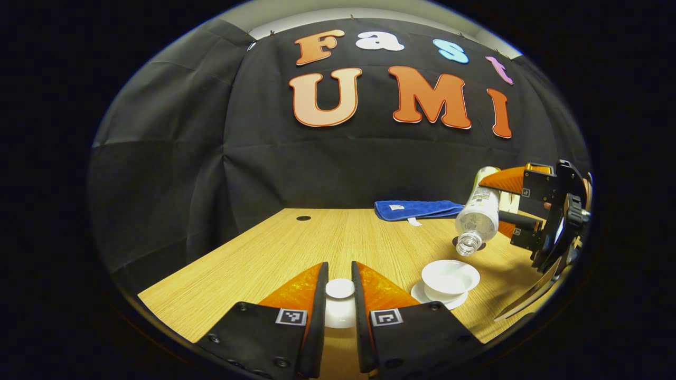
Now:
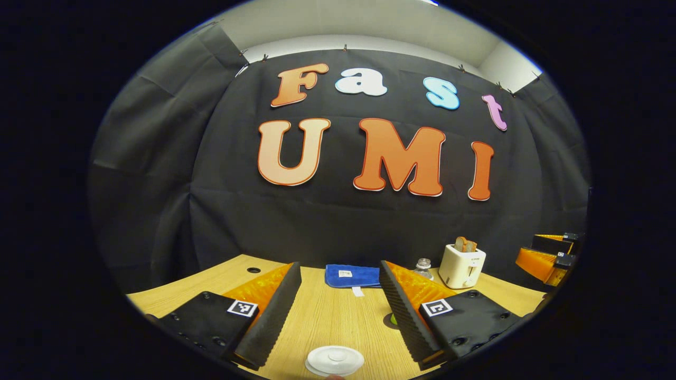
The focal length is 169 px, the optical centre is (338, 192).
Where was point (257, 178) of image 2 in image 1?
[295, 125]
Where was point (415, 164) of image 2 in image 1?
[444, 101]
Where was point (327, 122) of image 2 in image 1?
[358, 70]
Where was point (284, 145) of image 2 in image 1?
[319, 93]
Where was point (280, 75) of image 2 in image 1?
[296, 42]
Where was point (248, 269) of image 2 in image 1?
[297, 218]
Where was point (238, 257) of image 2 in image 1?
[282, 212]
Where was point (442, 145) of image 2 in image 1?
[463, 88]
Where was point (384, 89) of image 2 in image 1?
[402, 46]
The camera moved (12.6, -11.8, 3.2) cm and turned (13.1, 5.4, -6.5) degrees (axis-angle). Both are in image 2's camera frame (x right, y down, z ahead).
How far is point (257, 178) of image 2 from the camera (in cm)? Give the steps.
In image 1: (295, 125)
Lens distortion: too large to triangulate
Depth ≈ 63.7 cm
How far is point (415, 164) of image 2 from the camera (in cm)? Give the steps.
In image 1: (444, 101)
Lens distortion: too large to triangulate
Depth ≈ 57.9 cm
